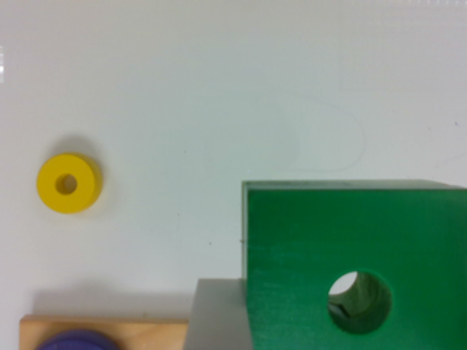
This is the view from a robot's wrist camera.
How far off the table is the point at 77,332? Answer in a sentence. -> Its height is 1.2 in.
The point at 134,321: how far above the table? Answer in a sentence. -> It's 0.6 in up.
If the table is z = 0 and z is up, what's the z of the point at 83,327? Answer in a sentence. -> It's 0.8 in up.
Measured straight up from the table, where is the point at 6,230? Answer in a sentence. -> Its height is 0.0 in.
